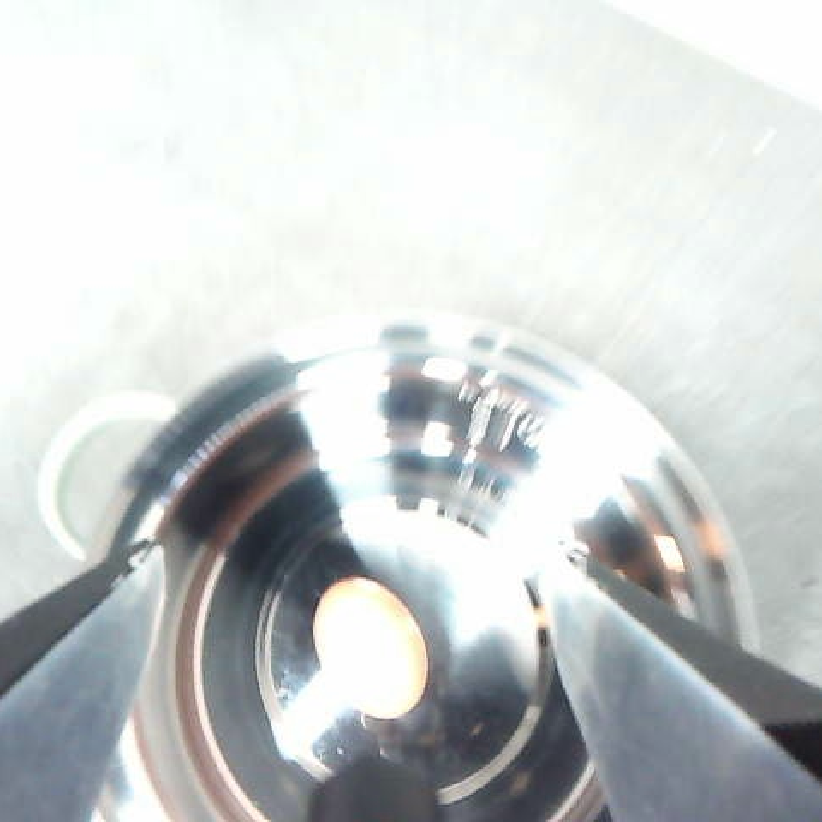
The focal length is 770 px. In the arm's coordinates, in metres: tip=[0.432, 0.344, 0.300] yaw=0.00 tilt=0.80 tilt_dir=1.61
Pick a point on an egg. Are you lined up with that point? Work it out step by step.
Egg: pixel (370, 644)
Where the gripper would land if lowered straight down: (379, 683)
Offset right in the image ≈ -0.004 m
Offset up in the image ≈ 0.017 m
Image right, in the arm's axes = (cos(yaw), sin(yaw)) = (cos(0.00), sin(0.00)) = (1.000, 0.000)
Image up, in the arm's axes = (-sin(yaw), cos(yaw)) = (0.000, 1.000)
Move = offset right * image right + offset up * image up = -0.004 * (1.000, 0.000) + 0.017 * (0.000, 1.000) = (-0.004, 0.017) m
New position = tip + move = (0.432, 0.344) + (-0.004, 0.017) = (0.428, 0.361) m
Length of the move = sqrt((-0.004)^2 + 0.017^2) = 0.017 m
Lined up (within 0.02 m)? 0.017 < 0.02, so yes
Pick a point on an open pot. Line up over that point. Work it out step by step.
Open pot: pixel (439, 567)
Where the gripper would land if lowered straight down: (379, 683)
Offset right in the image ≈ 0.029 m
Offset up in the image ≈ 0.052 m
Image right, in the arm's axes = (cos(yaw), sin(yaw)) = (cos(0.00), sin(0.00)) = (1.000, 0.000)
Image up, in the arm's axes = (-sin(yaw), cos(yaw)) = (0.000, 1.000)
Move = offset right * image right + offset up * image up = 0.029 * (1.000, 0.000) + 0.052 * (0.000, 1.000) = (0.029, 0.052) m
New position = tip + move = (0.432, 0.344) + (0.029, 0.052) = (0.461, 0.396) m
Length of the move = sqrt(0.029^2 + 0.052^2) = 0.060 m
Lined up before moving (within 0.02 m)? 0.060 >= 0.02, so no
